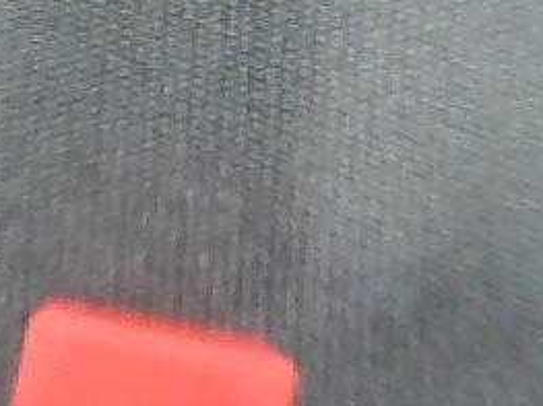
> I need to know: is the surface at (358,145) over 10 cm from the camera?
Yep.
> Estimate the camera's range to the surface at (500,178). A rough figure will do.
17 cm.
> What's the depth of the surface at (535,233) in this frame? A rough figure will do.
17 cm.
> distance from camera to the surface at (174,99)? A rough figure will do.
16 cm.
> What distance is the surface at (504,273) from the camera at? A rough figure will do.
17 cm.
